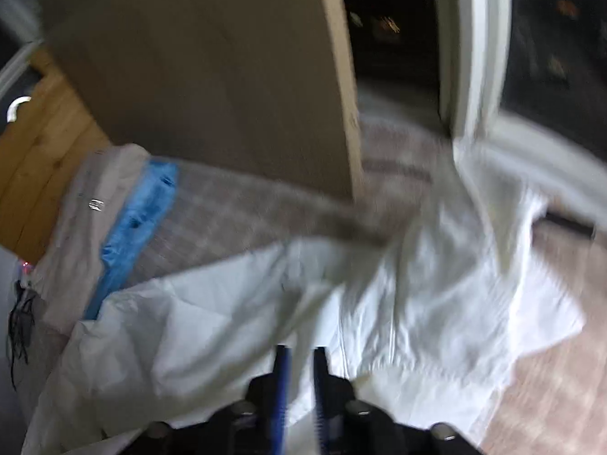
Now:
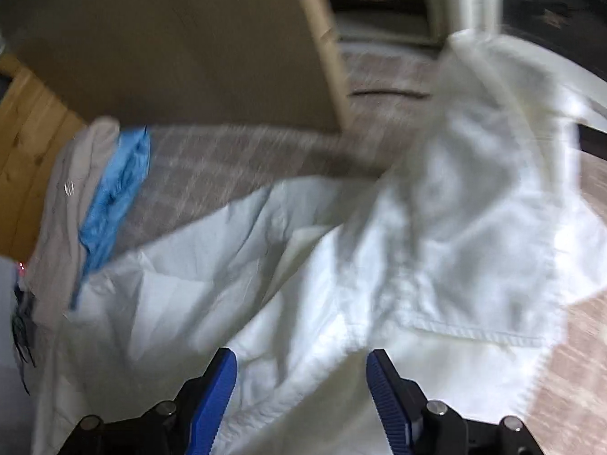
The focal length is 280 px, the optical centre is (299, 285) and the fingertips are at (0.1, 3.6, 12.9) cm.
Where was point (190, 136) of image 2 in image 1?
[214, 179]
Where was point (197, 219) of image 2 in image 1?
[221, 259]
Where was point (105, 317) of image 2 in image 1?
[126, 333]
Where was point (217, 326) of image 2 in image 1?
[236, 354]
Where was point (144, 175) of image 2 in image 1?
[168, 207]
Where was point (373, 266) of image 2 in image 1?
[368, 317]
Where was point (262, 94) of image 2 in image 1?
[287, 157]
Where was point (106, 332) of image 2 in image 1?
[126, 348]
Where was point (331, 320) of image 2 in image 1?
[334, 354]
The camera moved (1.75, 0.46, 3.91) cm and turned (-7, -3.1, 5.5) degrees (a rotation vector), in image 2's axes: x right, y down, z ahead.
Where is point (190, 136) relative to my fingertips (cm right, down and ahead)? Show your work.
In image 1: (214, 179)
Lens distortion: too large to triangulate
Depth ≈ 24.3 cm
Right of the camera ≈ -11.3 cm
Down from the camera ≈ -15.3 cm
From the fingertips = (right, down, depth) - fingertips = (-11.3, -15.3, 24.3) - (0.1, 3.6, 12.9) = (-11.4, -18.9, 11.4) cm
Would closing now pinch that exact spot? no
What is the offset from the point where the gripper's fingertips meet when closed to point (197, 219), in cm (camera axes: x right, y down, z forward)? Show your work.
In image 1: (221, 259)
Lens distortion: too large to triangulate
Depth ≈ 20.9 cm
Right of the camera ≈ -8.2 cm
Down from the camera ≈ -5.3 cm
From the fingertips = (right, down, depth) - fingertips = (-8.2, -5.3, 20.9) - (0.1, 3.6, 12.9) = (-8.3, -8.9, 8.0) cm
Would closing now pinch that exact spot? no
